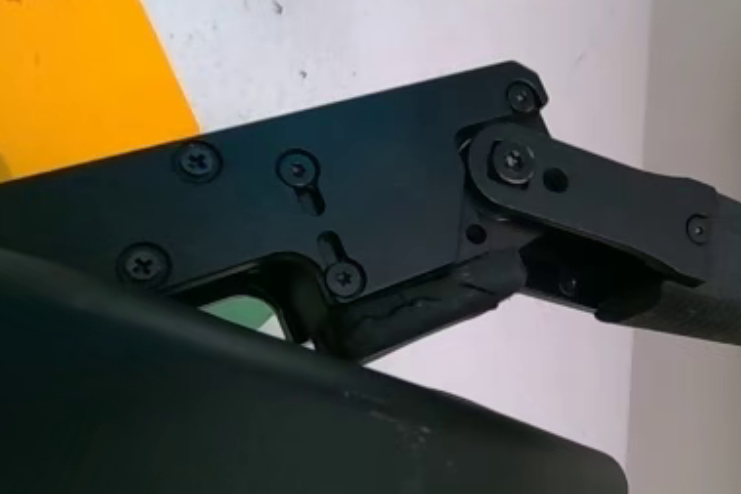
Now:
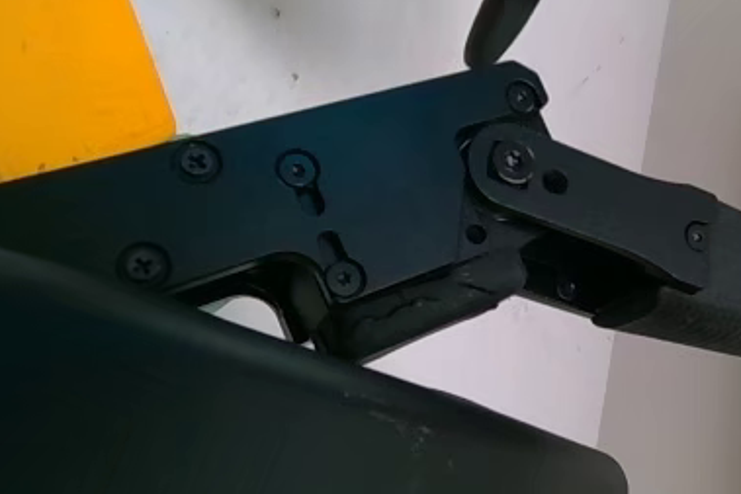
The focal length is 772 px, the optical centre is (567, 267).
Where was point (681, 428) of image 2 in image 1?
[710, 399]
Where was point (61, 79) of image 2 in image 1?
[78, 88]
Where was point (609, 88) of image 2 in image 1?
[606, 63]
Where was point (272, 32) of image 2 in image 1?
[276, 29]
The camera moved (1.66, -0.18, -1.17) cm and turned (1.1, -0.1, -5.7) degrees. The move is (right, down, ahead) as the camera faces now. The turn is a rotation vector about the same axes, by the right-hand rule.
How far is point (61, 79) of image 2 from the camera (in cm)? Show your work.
In image 1: (78, 88)
Lens distortion: small
Without the rotation = (78, 88) rotated by (-1.1, 0.1, 5.7) degrees = (102, 56)
Disparity in x = 102 − 61 = 41 px
Pixels from centre = 102 − 567 = -465 px
Depth = (focal length × move right − pixels from centre × move ahead) ÷ disparity = (772 × 1.66 − (-465) × (-1.17)) ÷ 41 = (1281.52 − 544.05) ÷ 41 = 737.47 ÷ 41 = 18.0 cm
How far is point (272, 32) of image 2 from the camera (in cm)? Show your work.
In image 1: (276, 29)
Lens distortion: small
Without the rotation = (276, 29) rotated by (-1.1, 0.1, 5.7) degrees = (303, 18)
Disparity in x = 303 − 272 = 31 px
Pixels from centre = 303 − 567 = -264 px
Depth = (focal length × move right − pixels from centre × move ahead) ÷ disparity = (772 × 1.66 − (-264) × (-1.17)) ÷ 31 = (1281.52 − 308.88) ÷ 31 = 972.64 ÷ 31 = 31.4 cm
